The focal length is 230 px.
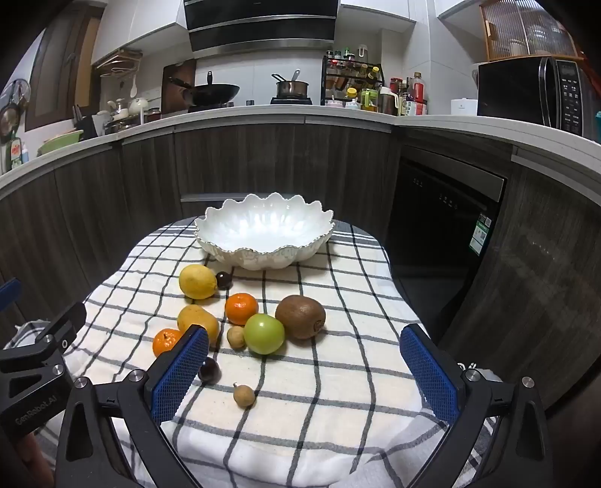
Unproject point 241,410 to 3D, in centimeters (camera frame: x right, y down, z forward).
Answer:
(-6.4, 15.6, 19.5)

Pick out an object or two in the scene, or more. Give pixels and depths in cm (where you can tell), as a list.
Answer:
- yellow mango (200, 320)
- dark plum (224, 280): 36.3 cm
- lemon (197, 282): 31.5 cm
- checked cloth (319, 405): 20.7 cm
- green apple (264, 333): 24.5 cm
- kiwi (301, 316): 26.6 cm

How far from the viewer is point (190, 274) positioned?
0.315m

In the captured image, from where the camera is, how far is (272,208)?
1.875 ft

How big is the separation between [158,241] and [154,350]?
0.365m

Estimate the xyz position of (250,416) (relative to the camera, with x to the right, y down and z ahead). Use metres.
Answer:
(-0.054, 0.160, 0.191)

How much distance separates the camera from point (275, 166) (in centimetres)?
91.6

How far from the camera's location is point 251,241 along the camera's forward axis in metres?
0.504

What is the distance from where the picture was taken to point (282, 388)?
0.224 m

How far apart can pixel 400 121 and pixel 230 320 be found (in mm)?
884

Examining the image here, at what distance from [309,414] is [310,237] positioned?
1.206 feet

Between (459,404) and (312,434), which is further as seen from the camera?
(312,434)

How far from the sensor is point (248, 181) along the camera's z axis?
95.0 centimetres

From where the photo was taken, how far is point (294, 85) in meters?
0.904

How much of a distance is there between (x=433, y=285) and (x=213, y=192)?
37.83 inches

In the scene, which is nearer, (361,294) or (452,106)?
(361,294)

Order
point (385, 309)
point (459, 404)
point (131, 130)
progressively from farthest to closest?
point (131, 130) > point (385, 309) > point (459, 404)

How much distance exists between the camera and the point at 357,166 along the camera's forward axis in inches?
35.62
